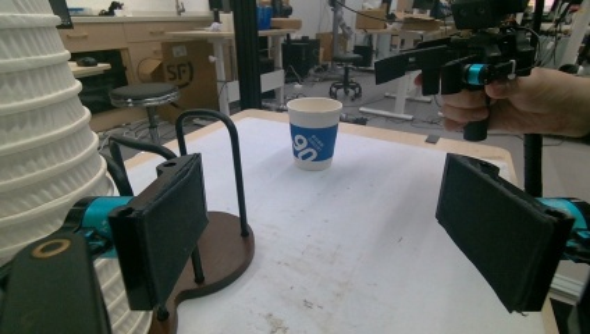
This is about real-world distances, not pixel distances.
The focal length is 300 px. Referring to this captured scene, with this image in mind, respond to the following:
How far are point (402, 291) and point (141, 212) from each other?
24.1 centimetres

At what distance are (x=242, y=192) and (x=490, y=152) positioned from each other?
1.455 feet

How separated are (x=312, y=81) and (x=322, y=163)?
3580mm

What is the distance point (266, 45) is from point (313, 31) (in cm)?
128.6

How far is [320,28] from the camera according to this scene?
4.230 meters

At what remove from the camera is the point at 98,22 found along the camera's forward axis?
7.246 ft

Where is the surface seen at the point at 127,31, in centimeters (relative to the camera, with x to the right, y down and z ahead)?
(-133.4, -107.8, 238.2)

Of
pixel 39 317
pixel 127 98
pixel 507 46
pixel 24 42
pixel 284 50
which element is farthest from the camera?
pixel 284 50

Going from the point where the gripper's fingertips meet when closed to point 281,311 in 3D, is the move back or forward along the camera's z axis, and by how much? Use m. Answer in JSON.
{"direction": "forward", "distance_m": 0.122}

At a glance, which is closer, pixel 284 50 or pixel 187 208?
pixel 187 208

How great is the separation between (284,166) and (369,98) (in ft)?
9.924

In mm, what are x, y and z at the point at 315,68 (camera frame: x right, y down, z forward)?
(263, -1291, 3980)

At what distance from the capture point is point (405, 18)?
2.227m

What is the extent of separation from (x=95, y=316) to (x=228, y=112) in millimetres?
2335

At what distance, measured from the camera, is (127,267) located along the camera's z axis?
0.067m

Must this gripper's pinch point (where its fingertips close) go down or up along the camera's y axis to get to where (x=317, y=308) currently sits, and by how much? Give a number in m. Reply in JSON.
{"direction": "down", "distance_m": 0.104}

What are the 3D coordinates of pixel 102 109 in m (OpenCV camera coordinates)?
(-1.542, -0.461, 2.397)

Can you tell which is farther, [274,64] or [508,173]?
[274,64]

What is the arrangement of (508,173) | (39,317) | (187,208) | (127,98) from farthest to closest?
(127,98) > (508,173) > (187,208) > (39,317)

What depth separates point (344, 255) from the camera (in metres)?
0.289

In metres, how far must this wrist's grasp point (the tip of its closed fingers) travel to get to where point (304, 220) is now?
0.231

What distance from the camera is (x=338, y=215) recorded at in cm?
34.7

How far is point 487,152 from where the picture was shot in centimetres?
50.6

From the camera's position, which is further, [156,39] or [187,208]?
[156,39]

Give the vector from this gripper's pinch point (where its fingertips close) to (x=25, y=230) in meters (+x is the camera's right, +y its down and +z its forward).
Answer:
(-0.126, 0.020, 0.016)

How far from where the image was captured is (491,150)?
1.686 feet

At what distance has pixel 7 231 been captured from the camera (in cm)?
12.6
